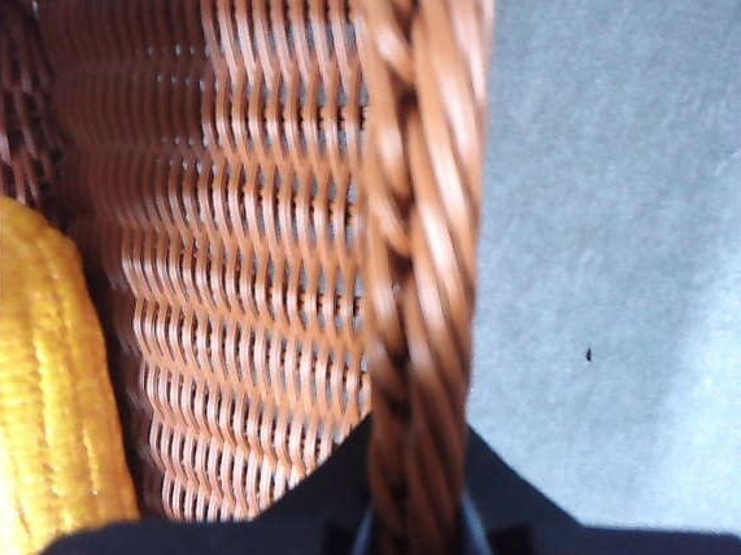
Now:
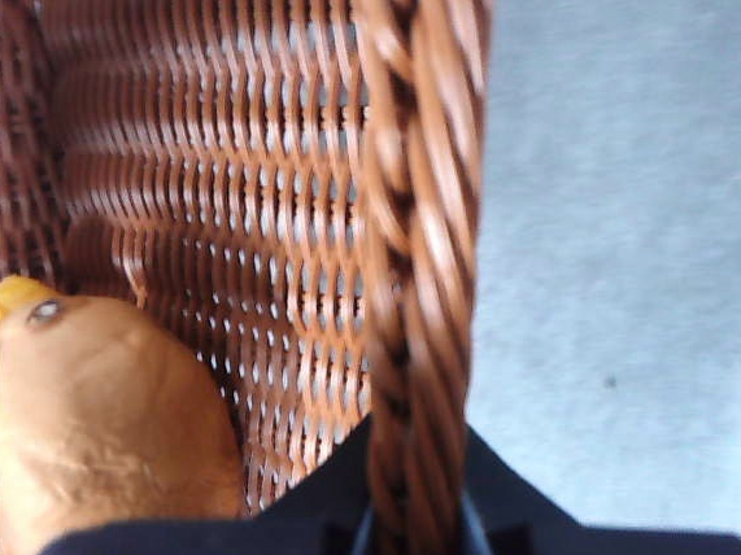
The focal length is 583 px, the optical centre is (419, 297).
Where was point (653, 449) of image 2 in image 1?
[624, 422]
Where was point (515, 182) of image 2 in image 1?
[509, 141]
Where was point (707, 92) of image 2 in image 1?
[715, 65]
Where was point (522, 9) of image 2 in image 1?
out of view
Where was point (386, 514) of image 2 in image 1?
on the gripper
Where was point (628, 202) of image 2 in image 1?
[625, 172]
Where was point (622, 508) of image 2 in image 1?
[588, 481]
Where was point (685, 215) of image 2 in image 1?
[680, 190]
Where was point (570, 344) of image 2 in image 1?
[551, 314]
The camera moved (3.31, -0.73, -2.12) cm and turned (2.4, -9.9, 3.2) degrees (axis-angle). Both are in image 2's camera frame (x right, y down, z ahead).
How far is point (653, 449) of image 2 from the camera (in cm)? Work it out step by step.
Match in image 1: (624, 422)
Lens distortion: small
Without the rotation = (624, 422) rotated by (-2.4, 9.9, -3.2) degrees = (757, 444)
Shift in x = 757 − 653 = 104 px
Pixels from centre = 757 − 419 = 338 px
Depth = (focal length × move right − pixels from centre × move ahead) / shift = (583 × 3.31 − 338 × (-2.12)) / 104 = (1929.73 − (-716.56)) / 104 = 2646.29 / 104 = 25.4 cm
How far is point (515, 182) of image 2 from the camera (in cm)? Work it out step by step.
Match in image 1: (509, 141)
Lens distortion: small
Without the rotation = (509, 141) rotated by (-2.4, 9.9, -3.2) degrees = (606, 153)
Shift in x = 606 − 515 = 91 px
Pixels from centre = 606 − 419 = 187 px
Depth = (focal length × move right − pixels from centre × move ahead) / shift = (583 × 3.31 − 187 × (-2.12)) / 91 = (1929.73 − (-396.44)) / 91 = 2326.17 / 91 = 25.6 cm
